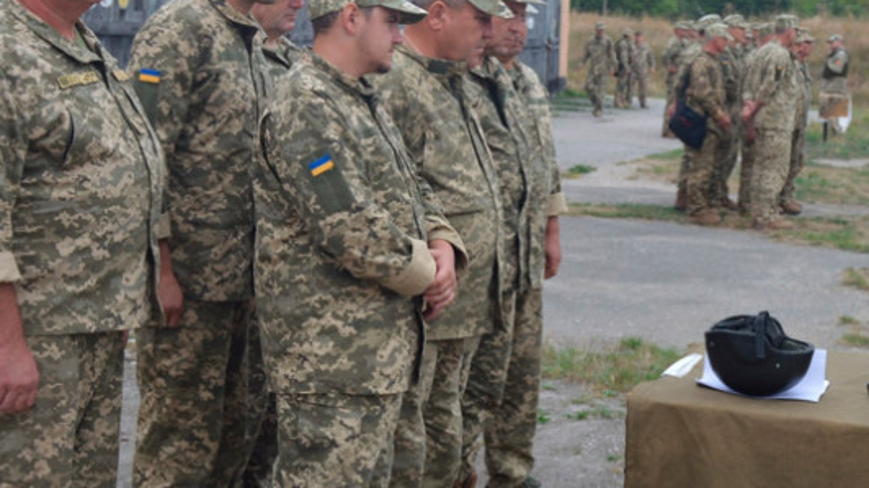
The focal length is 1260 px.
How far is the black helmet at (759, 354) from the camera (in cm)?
409.8
